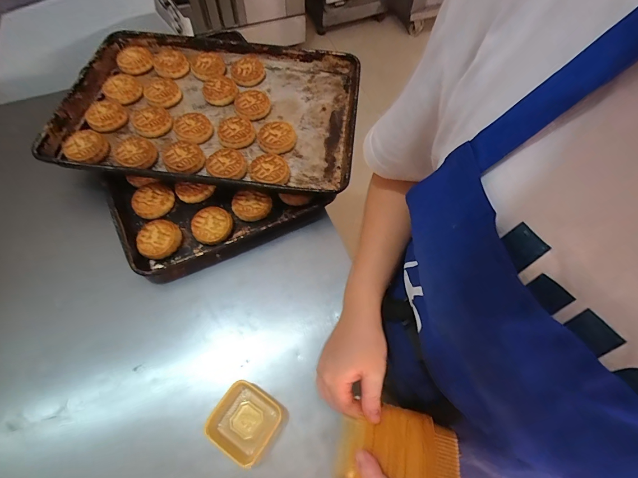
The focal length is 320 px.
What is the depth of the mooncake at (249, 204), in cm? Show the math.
Edges: (231, 206), (272, 206)
Physical size ≈ 8.1 cm
Size in the image = 272 - 231 = 41 px
Distance from the camera = focal length * physical size / size in the image = 320 * 8.1 / 41 = 63.2 cm
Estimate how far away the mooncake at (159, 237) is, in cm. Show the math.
Edges: (135, 239), (182, 239)
Physical size ≈ 8.8 cm
Size in the image = 182 - 135 = 47 px
Distance from the camera = focal length * physical size / size in the image = 320 * 8.8 / 47 = 59.9 cm
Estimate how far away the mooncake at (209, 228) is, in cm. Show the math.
Edges: (190, 225), (233, 225)
Physical size ≈ 8.3 cm
Size in the image = 233 - 190 = 43 px
Distance from the camera = focal length * physical size / size in the image = 320 * 8.3 / 43 = 61.8 cm
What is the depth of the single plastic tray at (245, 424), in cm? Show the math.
Edges: (267, 392), (222, 452)
Physical size ≈ 11.0 cm
Size in the image = sqrt((267 - 222)^2 + (452 - 392)^2) = 75 px
Distance from the camera = focal length * physical size / size in the image = 320 * 11.0 / 75 = 46.9 cm
